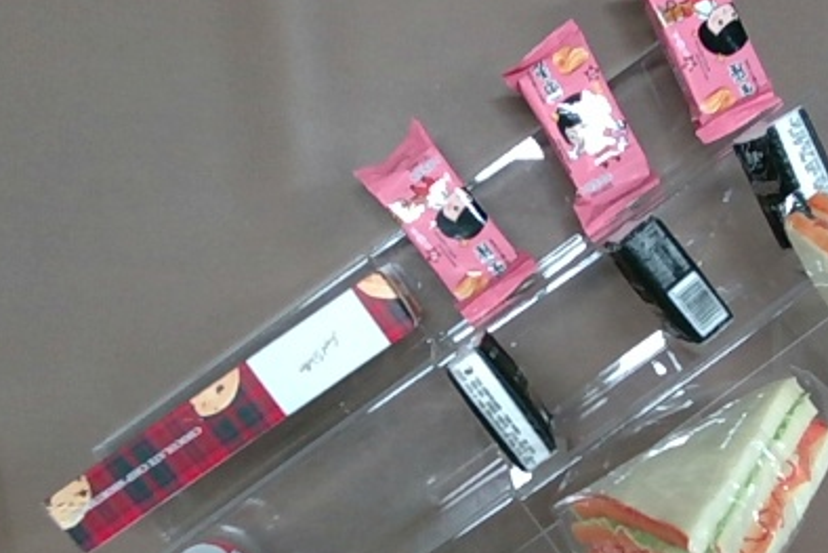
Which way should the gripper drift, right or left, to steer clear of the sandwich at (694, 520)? left
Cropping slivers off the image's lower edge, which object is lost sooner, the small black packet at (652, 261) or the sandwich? the sandwich
